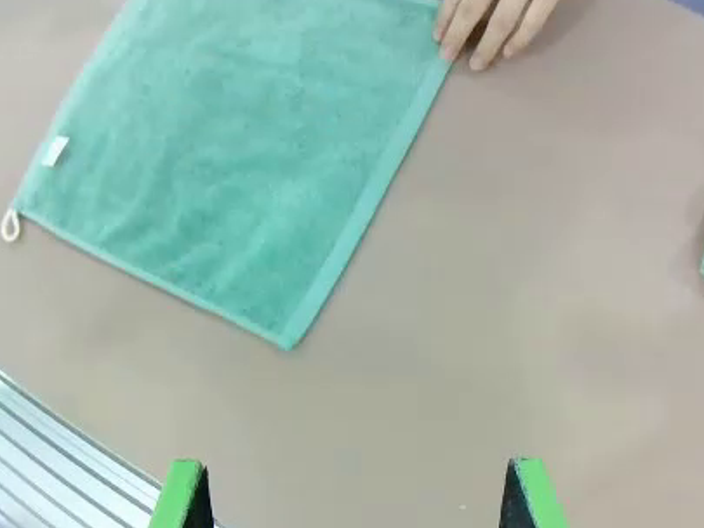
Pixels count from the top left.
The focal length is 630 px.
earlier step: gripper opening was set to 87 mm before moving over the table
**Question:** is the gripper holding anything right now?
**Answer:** no, nothing

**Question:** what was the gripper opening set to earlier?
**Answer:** it was set to 87 mm.

**Question:** does the spot at [543, 421] sit closer to the lens than the mint-green towel at pixel [232, 136] does
**Answer:** Yes

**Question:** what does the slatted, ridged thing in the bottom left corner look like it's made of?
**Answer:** metal, probably aluminum

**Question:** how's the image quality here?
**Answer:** it's evenly lit but a bit soft and blurry, with not much fine detail.

**Question:** Not the pixel distance, the real one: how far is the spot at [543, 421] from the mint-green towel at pixel [232, 136]? (in cm) Roughly is fine. Leave out the unit.
**Answer:** 35

